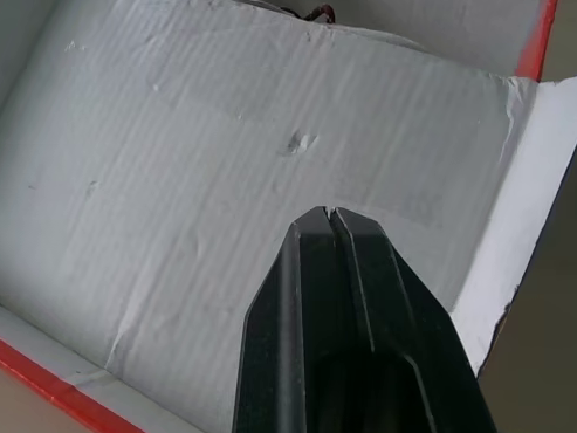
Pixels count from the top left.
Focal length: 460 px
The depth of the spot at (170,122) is 0.15 meters.
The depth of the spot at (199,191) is 0.14 meters.
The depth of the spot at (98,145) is 0.15 meters.
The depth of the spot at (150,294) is 0.14 meters.
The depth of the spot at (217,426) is 0.13 meters.
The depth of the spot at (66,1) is 0.17 meters.
